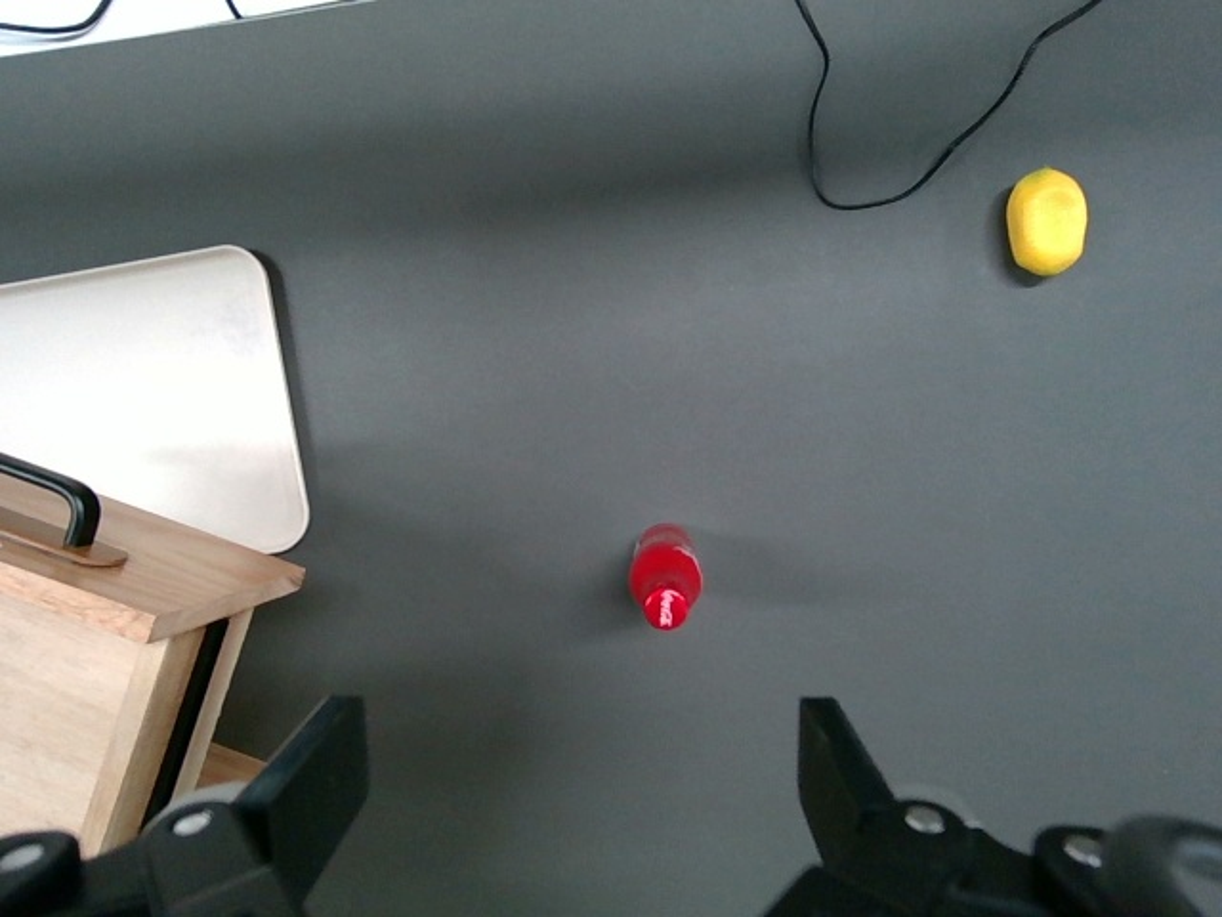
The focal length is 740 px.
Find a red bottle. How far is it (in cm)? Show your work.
Location: (669, 577)
Edge pixels: (629, 576), (701, 576)
Size in pixels = 701 − 629 = 72 px
Real size ≈ 5.0 cm
Depth = focal length × real size / size in pixels = 740 × 5.0 / 72 = 51.4 cm
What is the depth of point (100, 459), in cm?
64.5
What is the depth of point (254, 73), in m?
0.623
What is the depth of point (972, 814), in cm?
64.7
